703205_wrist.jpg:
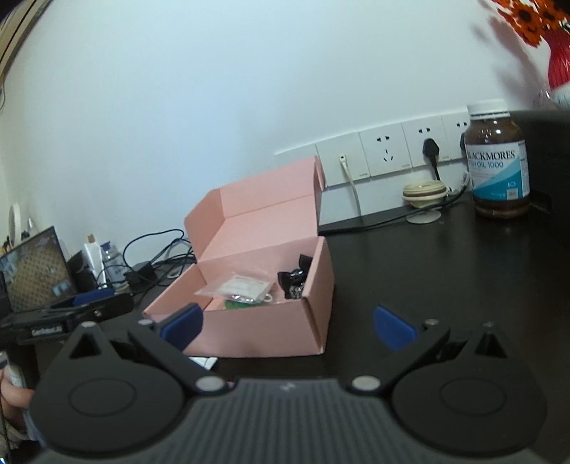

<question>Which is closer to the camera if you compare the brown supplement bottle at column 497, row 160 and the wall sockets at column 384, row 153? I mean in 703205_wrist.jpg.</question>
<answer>brown supplement bottle</answer>
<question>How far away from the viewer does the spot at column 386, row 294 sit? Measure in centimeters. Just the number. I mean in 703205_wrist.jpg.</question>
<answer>24.3</answer>
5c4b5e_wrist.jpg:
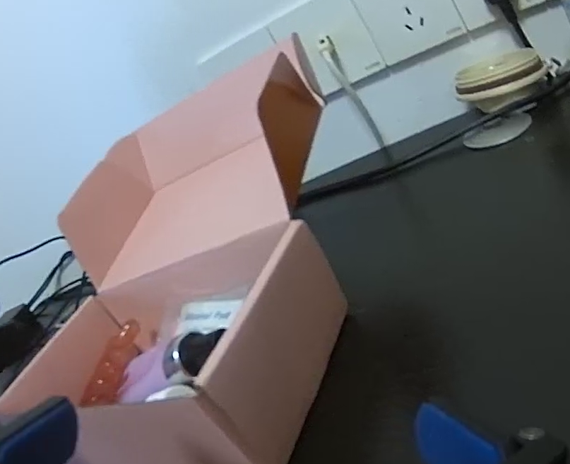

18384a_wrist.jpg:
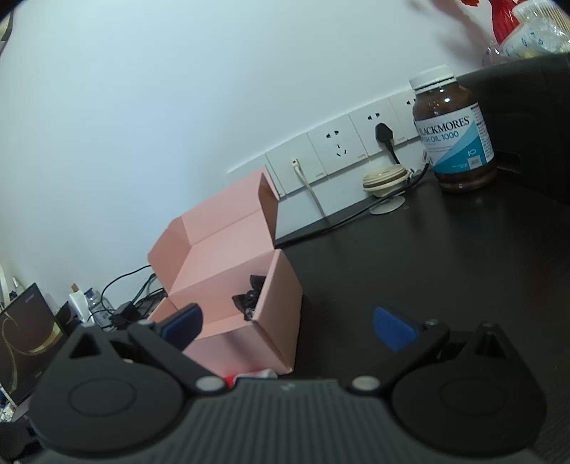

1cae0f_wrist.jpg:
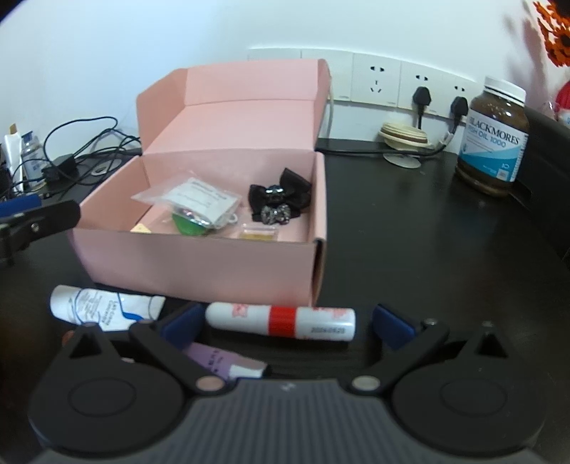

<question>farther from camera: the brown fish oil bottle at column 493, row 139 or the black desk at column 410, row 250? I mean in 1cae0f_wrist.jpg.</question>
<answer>brown fish oil bottle</answer>
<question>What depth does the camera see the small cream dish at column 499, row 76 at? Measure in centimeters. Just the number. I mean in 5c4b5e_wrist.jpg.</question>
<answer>38.6</answer>
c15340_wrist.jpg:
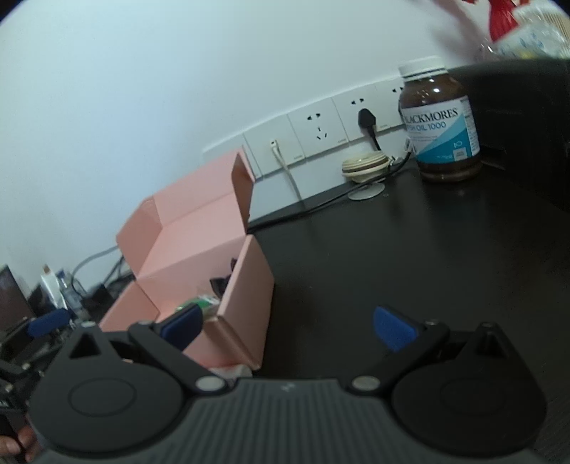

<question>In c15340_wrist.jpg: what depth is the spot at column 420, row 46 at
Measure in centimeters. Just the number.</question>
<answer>35.5</answer>
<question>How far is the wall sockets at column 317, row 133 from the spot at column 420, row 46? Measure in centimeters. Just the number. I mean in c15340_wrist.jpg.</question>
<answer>28.9</answer>
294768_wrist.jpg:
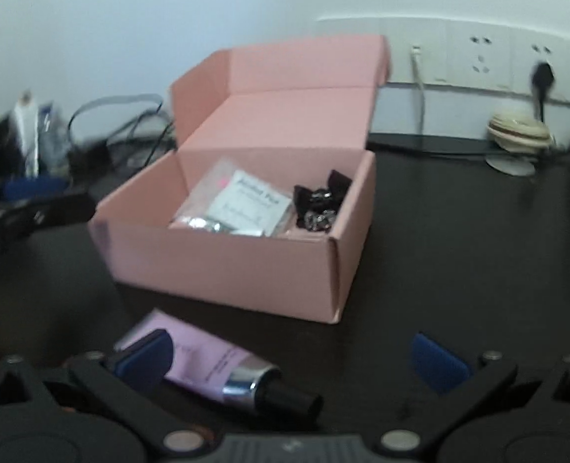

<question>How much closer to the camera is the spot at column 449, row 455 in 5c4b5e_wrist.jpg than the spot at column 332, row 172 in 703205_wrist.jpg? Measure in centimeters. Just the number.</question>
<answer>37.9</answer>
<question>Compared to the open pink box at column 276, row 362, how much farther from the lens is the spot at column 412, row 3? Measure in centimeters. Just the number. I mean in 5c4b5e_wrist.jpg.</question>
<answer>23.0</answer>
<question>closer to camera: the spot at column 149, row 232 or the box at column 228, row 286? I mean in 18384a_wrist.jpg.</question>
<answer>box at column 228, row 286</answer>
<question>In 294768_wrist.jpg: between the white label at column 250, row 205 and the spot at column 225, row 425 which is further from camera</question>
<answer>white label at column 250, row 205</answer>
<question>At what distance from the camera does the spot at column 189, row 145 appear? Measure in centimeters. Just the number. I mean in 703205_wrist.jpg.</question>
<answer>53.7</answer>
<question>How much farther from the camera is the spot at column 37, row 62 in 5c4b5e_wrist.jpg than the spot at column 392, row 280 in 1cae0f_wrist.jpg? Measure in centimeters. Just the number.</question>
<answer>37.7</answer>
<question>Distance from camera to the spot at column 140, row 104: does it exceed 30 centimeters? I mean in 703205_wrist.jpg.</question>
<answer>Yes.</answer>
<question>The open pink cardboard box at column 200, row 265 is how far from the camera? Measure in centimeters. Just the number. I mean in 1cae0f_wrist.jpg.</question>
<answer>13.8</answer>
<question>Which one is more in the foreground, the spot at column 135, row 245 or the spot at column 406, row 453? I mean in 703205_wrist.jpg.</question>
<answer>spot at column 406, row 453</answer>
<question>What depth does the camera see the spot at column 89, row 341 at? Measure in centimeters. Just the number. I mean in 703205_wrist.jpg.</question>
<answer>6.8</answer>
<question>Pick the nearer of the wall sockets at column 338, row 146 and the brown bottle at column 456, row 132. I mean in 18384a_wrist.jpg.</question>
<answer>brown bottle</answer>
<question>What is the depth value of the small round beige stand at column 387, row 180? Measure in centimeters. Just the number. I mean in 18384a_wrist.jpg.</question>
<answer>39.5</answer>
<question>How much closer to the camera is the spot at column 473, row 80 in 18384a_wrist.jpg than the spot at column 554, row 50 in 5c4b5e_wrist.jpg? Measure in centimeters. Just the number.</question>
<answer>17.3</answer>
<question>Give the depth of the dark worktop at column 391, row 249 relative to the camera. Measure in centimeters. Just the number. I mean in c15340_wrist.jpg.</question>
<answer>23.8</answer>
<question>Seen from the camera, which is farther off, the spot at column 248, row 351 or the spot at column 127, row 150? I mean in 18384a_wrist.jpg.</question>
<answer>spot at column 127, row 150</answer>
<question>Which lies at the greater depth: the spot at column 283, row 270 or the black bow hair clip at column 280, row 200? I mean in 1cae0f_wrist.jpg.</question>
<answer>black bow hair clip at column 280, row 200</answer>
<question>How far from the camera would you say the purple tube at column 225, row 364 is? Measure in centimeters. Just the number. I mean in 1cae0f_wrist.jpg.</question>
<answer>10.0</answer>
